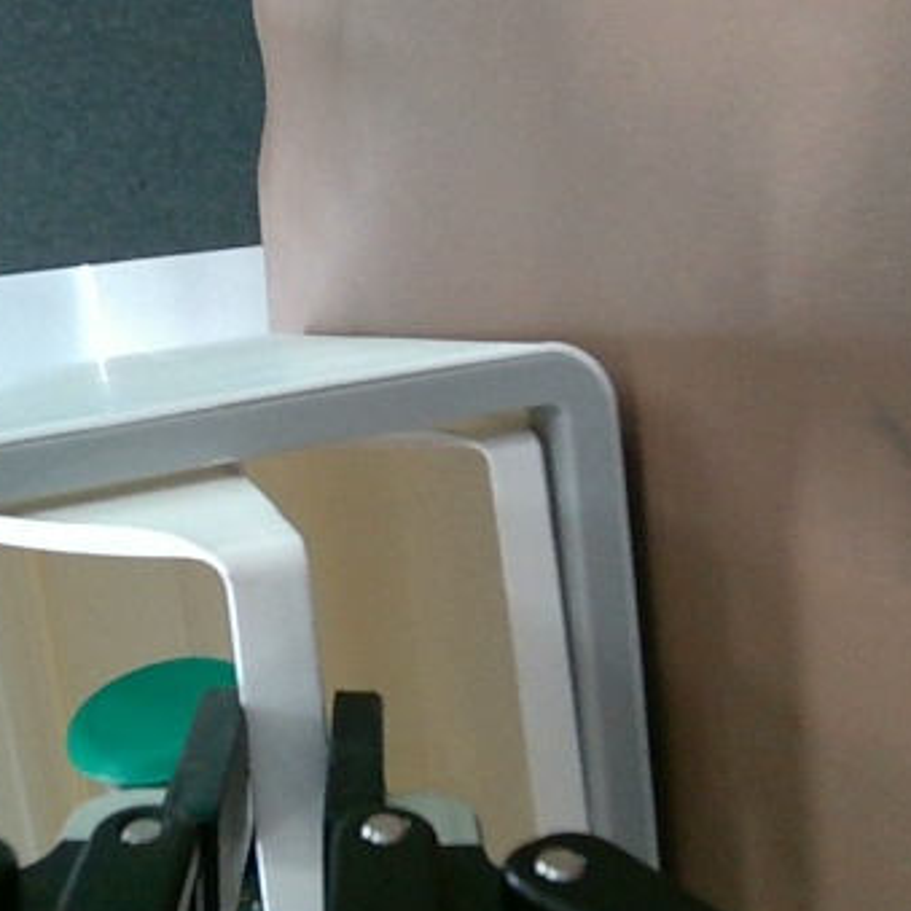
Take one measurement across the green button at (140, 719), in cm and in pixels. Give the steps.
Physical span ≈ 2.8 cm
Endpoints: (99, 781), (182, 659)
Span in pixels = √((182 − 99)² + (781 − 659)²) = 148 px
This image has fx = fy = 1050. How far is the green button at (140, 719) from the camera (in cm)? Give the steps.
Distance from the camera = focal length × physical span ÷ span in pixels = 1050 × 2.8 ÷ 148 = 19.9 cm
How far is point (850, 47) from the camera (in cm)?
14.8
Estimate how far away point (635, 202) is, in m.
0.212
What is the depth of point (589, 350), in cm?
24.1
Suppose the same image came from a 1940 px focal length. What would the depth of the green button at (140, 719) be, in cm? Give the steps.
Distance from the camera = focal length × physical span ÷ span in pixels = 1940 × 2.8 ÷ 148 = 36.7 cm
